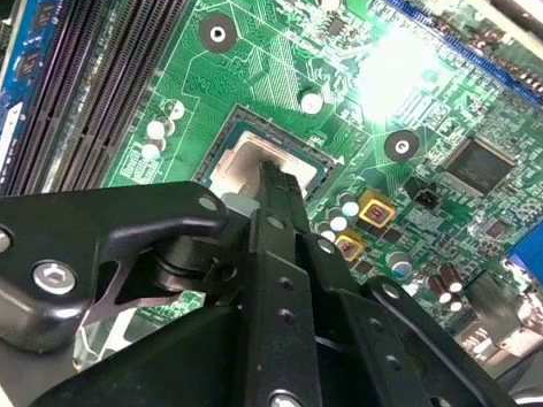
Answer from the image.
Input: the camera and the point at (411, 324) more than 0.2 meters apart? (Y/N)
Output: N
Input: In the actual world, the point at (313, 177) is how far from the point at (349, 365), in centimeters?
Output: 9.0 centimeters
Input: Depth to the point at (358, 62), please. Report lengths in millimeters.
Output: 154 millimeters
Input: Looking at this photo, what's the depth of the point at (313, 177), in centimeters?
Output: 16.8 centimeters
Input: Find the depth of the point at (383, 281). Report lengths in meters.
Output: 0.126 meters
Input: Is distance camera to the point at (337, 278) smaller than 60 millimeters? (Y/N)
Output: N
